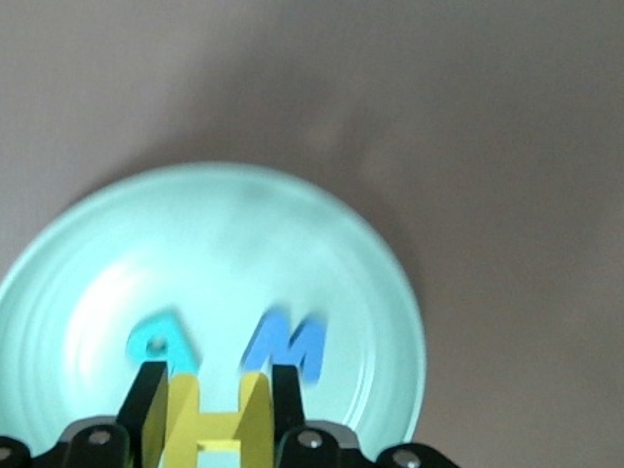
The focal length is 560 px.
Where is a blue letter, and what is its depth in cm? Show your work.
Location: (271, 342)
Endpoints: (253, 337), (323, 349)
Apparent size = √((323 - 253)² + (349 - 337)²) = 71 px
Actual size ≈ 3.4 cm
Depth = focal length × actual size / apparent size = 560 × 3.4 / 71 = 26.8 cm
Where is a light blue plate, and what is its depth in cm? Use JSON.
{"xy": [208, 249], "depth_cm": 25.6}
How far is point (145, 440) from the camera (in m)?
0.13
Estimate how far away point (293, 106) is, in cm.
25.6
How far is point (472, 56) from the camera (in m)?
0.26
